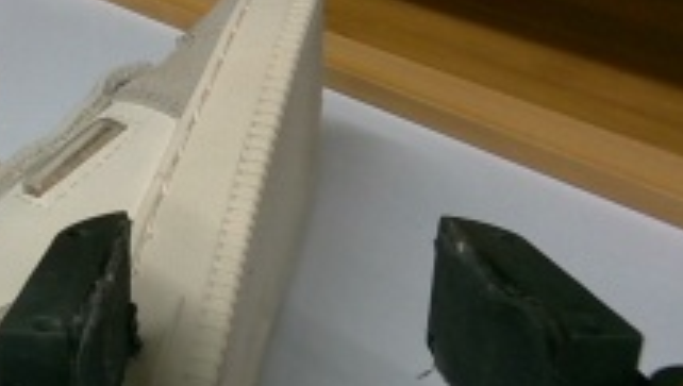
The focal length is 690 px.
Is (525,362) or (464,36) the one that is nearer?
(525,362)

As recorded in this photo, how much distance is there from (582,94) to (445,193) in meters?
0.069

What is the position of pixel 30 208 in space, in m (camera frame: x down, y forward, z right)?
(0.003, 0.124, -0.059)

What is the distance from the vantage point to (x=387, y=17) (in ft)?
0.941

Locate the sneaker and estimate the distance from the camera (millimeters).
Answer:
(186, 199), 127 millimeters

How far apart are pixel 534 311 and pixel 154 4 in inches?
9.59

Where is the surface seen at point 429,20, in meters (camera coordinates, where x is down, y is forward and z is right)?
(-0.068, 0.287, 0.033)

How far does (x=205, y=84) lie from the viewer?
0.475 ft

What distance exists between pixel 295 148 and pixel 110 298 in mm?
92

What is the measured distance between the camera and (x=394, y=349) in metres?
0.180

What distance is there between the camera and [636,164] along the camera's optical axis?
8.86 inches

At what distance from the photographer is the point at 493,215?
0.218m

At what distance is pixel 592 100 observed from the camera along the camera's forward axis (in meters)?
0.254

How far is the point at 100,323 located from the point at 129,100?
8.3 cm

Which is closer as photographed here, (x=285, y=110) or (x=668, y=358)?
(x=285, y=110)

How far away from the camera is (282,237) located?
0.166 metres

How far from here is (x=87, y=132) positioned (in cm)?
14.1

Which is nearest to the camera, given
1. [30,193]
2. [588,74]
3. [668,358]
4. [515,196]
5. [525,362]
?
[525,362]
